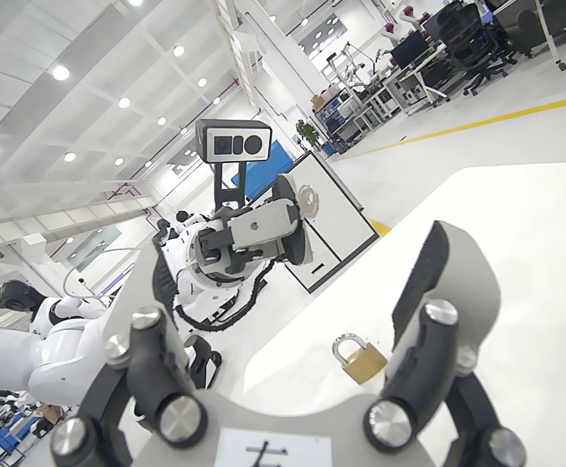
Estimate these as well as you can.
Let me know the depth of the padlock located at (358, 359). Roughly is fine.
0.3 m
Tell me if the table located at (543, 256) is beyond 0.6 m from the camera.
no
how far away is point (240, 84) from the camera in this shot
Roughly is fine.
6.2 m
